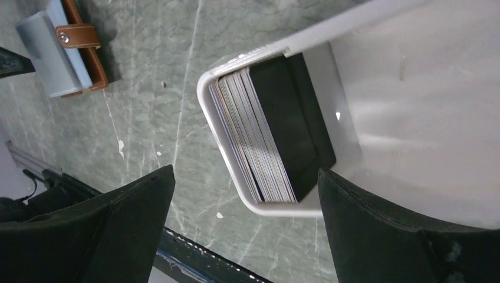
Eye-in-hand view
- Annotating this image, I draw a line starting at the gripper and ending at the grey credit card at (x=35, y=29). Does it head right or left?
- Left
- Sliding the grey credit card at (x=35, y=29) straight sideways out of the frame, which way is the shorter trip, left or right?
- Left
